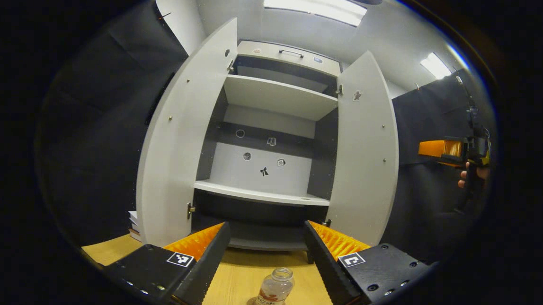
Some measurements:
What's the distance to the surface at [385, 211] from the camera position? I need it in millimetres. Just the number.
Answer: 240
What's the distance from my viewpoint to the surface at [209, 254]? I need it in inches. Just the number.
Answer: 3.1
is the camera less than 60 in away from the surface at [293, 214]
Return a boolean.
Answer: True
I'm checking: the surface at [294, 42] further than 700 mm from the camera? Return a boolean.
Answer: True
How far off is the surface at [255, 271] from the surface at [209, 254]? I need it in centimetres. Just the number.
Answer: 50.6
